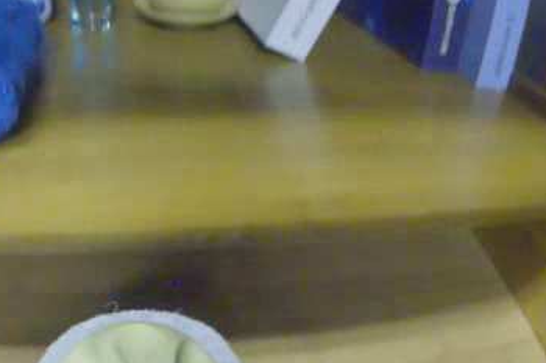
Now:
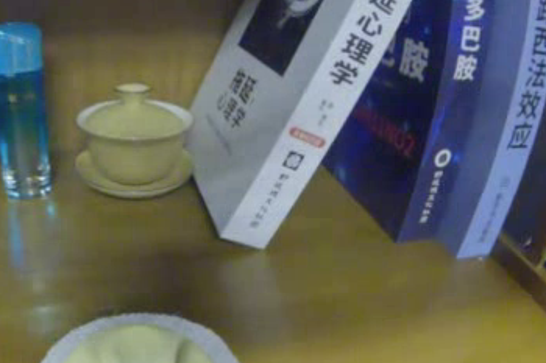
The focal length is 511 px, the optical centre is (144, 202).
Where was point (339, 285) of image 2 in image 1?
[370, 89]
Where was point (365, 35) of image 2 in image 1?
out of view
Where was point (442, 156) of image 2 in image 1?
out of view
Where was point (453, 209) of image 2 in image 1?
[468, 41]
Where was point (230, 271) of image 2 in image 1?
[272, 79]
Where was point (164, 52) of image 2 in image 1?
out of view
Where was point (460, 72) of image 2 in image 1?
out of view
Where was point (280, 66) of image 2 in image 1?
out of view
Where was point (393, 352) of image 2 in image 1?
[422, 131]
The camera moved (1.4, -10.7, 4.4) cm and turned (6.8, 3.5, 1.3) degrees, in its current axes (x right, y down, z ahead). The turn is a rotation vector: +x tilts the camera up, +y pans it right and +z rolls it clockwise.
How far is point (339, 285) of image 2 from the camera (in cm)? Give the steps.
Same point in image 1: (370, 89)
Lens distortion: too large to triangulate
Depth ≈ 27.9 cm
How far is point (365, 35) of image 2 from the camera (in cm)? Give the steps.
Same point in image 1: out of view, so can't triangulate
Depth ≈ 24.2 cm
